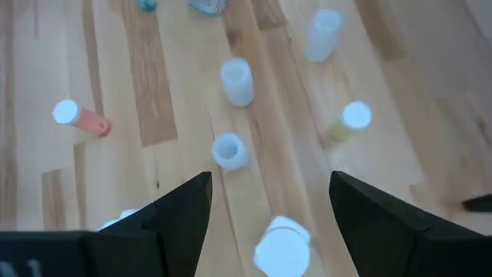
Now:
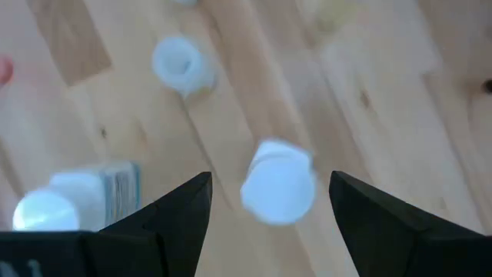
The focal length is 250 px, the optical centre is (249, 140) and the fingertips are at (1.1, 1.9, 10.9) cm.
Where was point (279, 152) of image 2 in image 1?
[288, 225]
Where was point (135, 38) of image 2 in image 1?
[198, 122]
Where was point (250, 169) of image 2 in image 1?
[265, 236]
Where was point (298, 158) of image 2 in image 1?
[301, 232]
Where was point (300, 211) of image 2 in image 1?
[296, 274]
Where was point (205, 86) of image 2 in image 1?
[241, 167]
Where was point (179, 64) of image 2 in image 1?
[229, 152]
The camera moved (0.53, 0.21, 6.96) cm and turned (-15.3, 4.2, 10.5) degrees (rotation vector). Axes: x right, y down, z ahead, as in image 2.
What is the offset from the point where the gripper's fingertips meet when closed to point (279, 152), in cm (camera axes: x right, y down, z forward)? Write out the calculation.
In image 1: (288, 225)
Lens distortion: small
With the camera's turn undone = (288, 225) rotated by (15.3, -4.2, -10.5) degrees = (276, 149)
Parallax in x = 276 − 279 = -3 px, too small to triangulate
Depth ≈ 15.1 cm
Right of the camera = (x − centre x) × depth ÷ focal length = (279 − 249) × 15.1 ÷ 250 = 1.8 cm
Down from the camera = (y − centre y) × depth ÷ focal length = (152 − 140) × 15.1 ÷ 250 = 0.7 cm
From the fingertips = (right, down, depth) − fingertips = (1.8, 0.7, 15.1) − (1.1, 1.9, 10.9) = (0.7, -1.2, 4.2) cm
Between the fingers? no
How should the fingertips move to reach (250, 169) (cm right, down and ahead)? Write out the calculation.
In image 1: (265, 236)
Lens distortion: small
With the camera's turn undone = (265, 236) rotated by (15.3, -4.2, -10.5) degrees = (256, 163)
Parallax in x = 256 − 250 = 6 px, too small to triangulate
Depth ≈ 15.5 cm
Right of the camera = (x − centre x) × depth ÷ focal length = (250 − 249) × 15.5 ÷ 250 = 0.1 cm
Down from the camera = (y − centre y) × depth ÷ focal length = (169 − 140) × 15.5 ÷ 250 = 1.8 cm
From the fingertips = (right, down, depth) − fingertips = (0.1, 1.8, 15.5) − (1.1, 1.9, 10.9) = (-1.0, -0.1, 4.6) cm
Between the fingers? no
